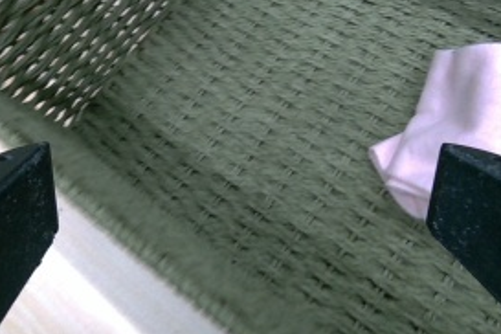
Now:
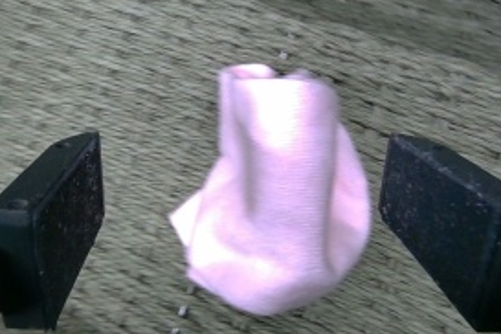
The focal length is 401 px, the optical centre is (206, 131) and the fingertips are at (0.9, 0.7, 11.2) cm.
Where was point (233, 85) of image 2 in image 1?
[464, 49]
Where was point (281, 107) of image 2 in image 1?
out of view
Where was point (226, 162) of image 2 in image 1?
[426, 115]
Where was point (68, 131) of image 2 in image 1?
[292, 78]
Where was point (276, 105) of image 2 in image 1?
out of view
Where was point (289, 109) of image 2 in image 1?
out of view
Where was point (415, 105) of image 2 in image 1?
out of view
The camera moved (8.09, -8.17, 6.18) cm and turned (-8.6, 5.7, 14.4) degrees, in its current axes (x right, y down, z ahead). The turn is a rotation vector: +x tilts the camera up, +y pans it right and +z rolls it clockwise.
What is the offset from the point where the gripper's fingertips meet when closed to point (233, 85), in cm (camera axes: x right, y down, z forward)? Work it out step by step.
Same point in image 1: (464, 49)
Lens distortion: small
With the camera's turn undone = (464, 49) rotated by (8.6, -5.7, -14.4) degrees = (388, -67)
Shift in x = 388 - 233 = 155 px
Pixels from centre = 388 - 206 = 182 px
Depth = (focal length * move right - pixels from centre * move ahead) / shift = (401 * 8.09 - 182 * 6.18) / 155 = (3244.09 - 1124.76) / 155 = 2119.33 / 155 = 13.7 cm
Right of the camera = (x - centre x) * depth / focal length = (233 - 206) * 13.7 / 401 = 0.9 cm
Down from the camera = (y - centre y) * depth / focal length = (85 - 131) * 13.7 / 401 = -1.6 cm
From the fingertips = (right, down, depth) - fingertips = (0.9, -1.6, 13.7) - (0.9, 0.7, 11.2) = (0.0, -2.3, 2.5) cm
Between the fingers? no
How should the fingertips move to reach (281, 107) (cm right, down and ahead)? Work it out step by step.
Same point in image 1: out of view, so can't triangulate
Estimated depth: about 12.0 cm
Right of the camera = (x - centre x) * depth / focal length = (281 - 206) * 12.0 / 401 = 2.2 cm
Down from the camera = (y - centre y) * depth / focal length = (107 - 131) * 12.0 / 401 = -0.7 cm
From the fingertips = (right, down, depth) - fingertips = (2.2, -0.7, 12.0) - (0.9, 0.7, 11.2) = (1.3, -1.4, 0.8) cm
Between the fingers? maybe
